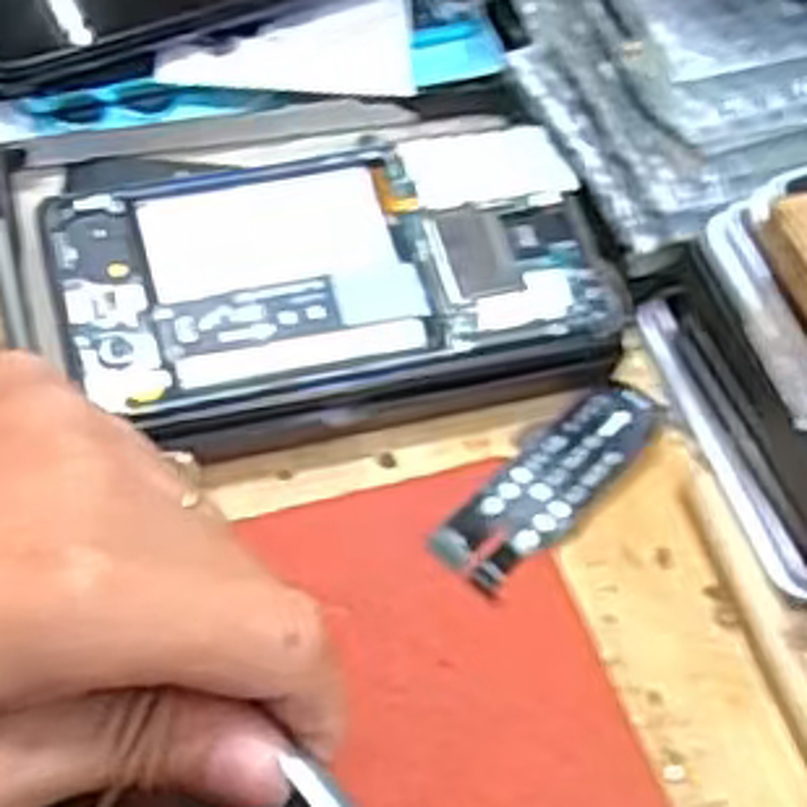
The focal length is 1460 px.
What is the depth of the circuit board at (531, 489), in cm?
42.4
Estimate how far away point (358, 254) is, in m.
0.422
